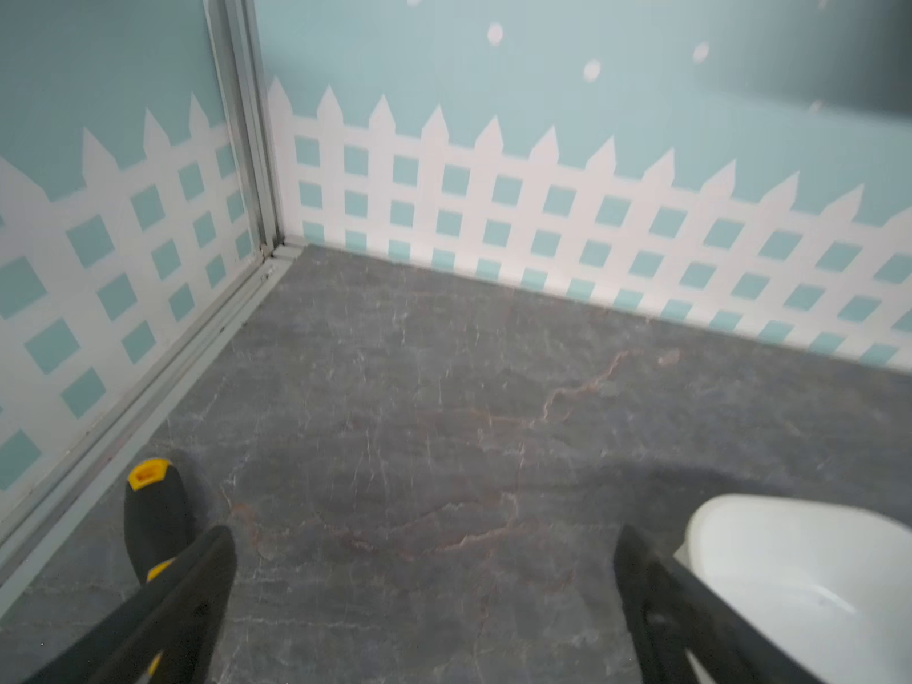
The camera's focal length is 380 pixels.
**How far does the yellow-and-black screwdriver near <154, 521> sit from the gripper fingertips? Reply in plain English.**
The yellow-and-black screwdriver near <154, 521> lies roughly 7.4 in from the fingertips.

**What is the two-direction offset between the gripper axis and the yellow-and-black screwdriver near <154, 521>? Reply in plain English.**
To line the gripper up with the yellow-and-black screwdriver near <154, 521> in its own frame, it should move 5.7 in left and 3.6 in down.

